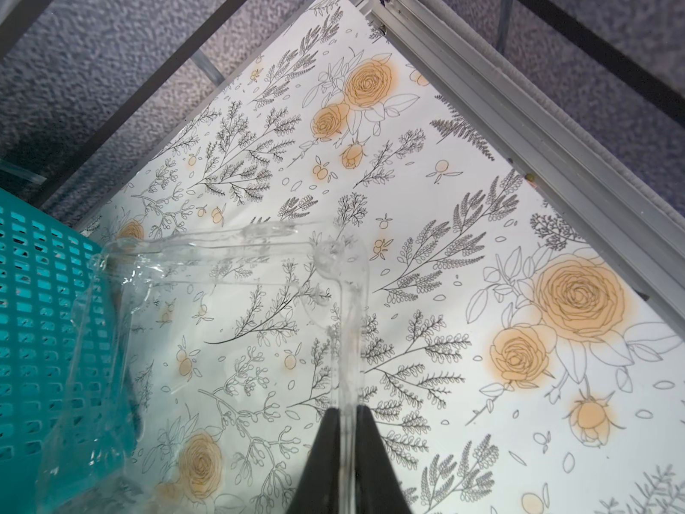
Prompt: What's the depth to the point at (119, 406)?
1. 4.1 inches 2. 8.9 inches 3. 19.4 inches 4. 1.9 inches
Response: 2. 8.9 inches

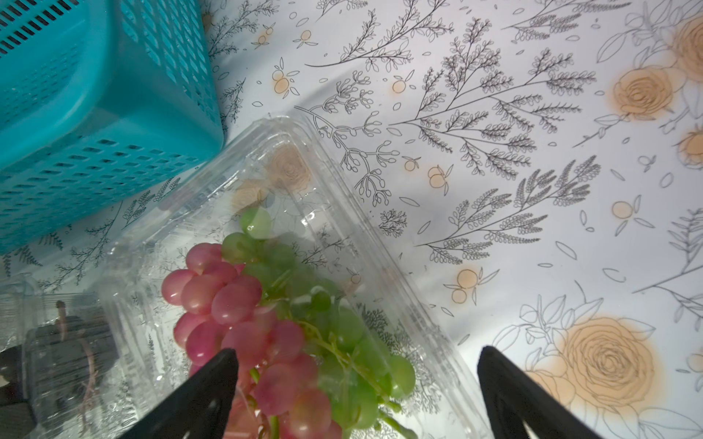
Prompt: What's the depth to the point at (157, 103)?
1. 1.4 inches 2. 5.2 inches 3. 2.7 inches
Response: 2. 5.2 inches

